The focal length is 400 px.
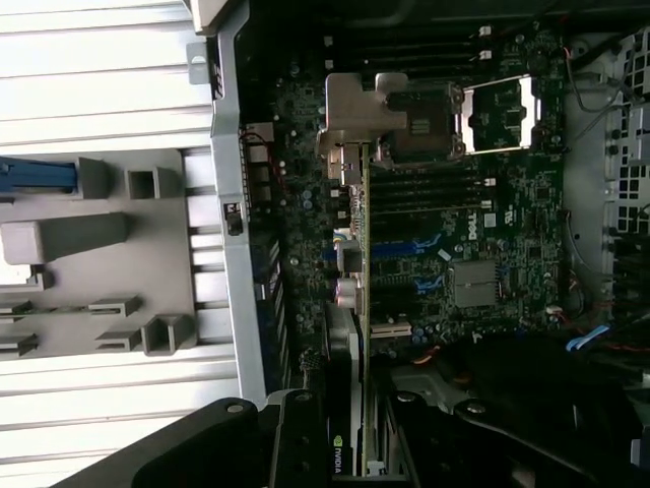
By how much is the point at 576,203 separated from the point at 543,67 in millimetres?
142

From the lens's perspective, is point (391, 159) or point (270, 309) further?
point (391, 159)

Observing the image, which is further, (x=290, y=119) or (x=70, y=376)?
(x=70, y=376)

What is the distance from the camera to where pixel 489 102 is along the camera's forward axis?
38.3cm

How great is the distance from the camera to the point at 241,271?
0.247 m

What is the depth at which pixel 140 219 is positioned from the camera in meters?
0.406

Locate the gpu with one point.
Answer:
(365, 264)

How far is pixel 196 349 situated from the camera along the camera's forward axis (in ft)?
1.412

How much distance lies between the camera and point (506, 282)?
1.343 ft

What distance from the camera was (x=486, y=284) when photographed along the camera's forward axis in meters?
0.404

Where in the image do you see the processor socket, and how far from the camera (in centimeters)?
(427, 122), 38.2 centimeters

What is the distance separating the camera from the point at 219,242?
415 mm

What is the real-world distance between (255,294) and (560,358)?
0.887ft

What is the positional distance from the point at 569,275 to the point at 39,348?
22.12 inches

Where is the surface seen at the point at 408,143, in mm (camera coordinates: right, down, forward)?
(82, -101, 384)

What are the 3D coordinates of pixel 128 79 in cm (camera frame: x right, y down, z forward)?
(-19.1, -16.6, 38.7)

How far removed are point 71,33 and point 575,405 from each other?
1.782 feet

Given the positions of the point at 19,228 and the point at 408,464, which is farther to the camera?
the point at 19,228

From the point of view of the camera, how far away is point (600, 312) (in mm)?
408
